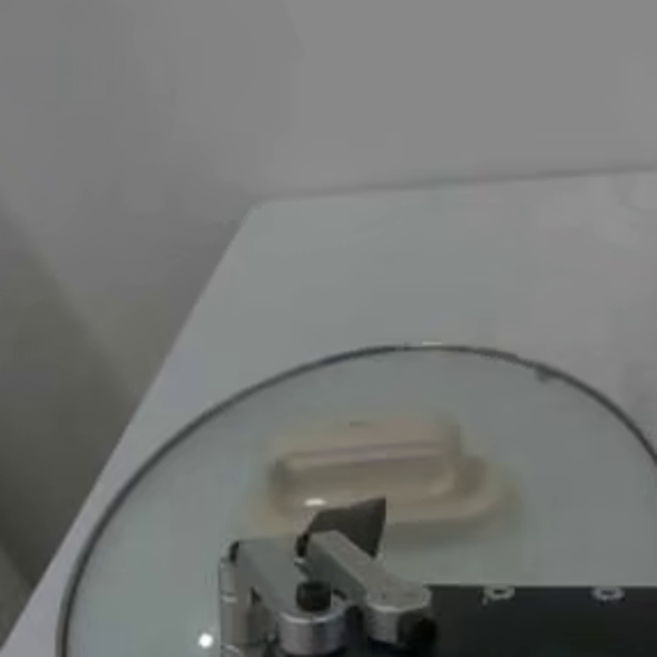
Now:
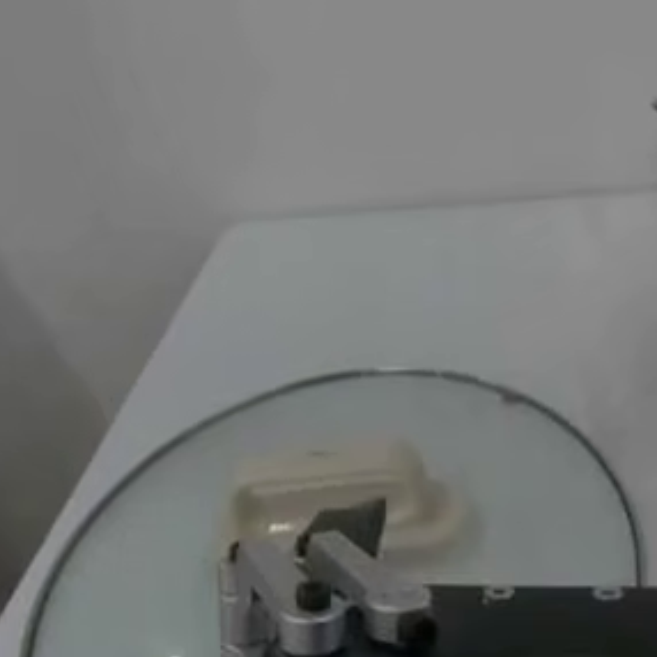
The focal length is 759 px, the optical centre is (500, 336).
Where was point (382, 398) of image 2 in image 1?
[415, 372]
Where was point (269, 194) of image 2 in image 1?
[296, 170]
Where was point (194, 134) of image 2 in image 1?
[220, 110]
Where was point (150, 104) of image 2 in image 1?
[177, 79]
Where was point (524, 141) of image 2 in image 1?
[554, 115]
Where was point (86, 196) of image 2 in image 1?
[113, 173]
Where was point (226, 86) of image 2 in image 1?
[253, 60]
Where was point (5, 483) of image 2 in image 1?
[34, 463]
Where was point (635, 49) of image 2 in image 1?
out of view
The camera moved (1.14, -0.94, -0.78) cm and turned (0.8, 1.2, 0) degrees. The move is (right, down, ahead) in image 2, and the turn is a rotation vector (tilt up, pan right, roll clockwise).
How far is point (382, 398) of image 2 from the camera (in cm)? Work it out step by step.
Same point in image 1: (415, 372)
Lens distortion: small
With the camera's turn undone = (415, 372) rotated by (-0.8, -1.2, 0) degrees = (399, 383)
Parallax in x = 399 - 382 = 17 px
Pixels from centre = 399 - 500 = -101 px
Depth = (focal length × move right - pixels from centre × move ahead) / parallax = (759 × 1.14 - (-101) × (-0.78)) / 17 = (865.26 - 78.78) / 17 = 786.48 / 17 = 46.3 cm
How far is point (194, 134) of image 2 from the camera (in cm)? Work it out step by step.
Same point in image 1: (220, 110)
Lens distortion: small
With the camera's turn undone = (220, 110) rotated by (-0.8, -1.2, 0) degrees = (203, 120)
Parallax in y = 120 - 134 = -14 px
Pixels from centre = 120 - 336 = -216 px
Depth = (focal length × move down - pixels from centre × move ahead) / parallax = (759 × (-0.94) - (-216) × (-0.78)) / (-14) = (-713.46 - 168.48) / (-14) = -881.94 / (-14) = 63.0 cm
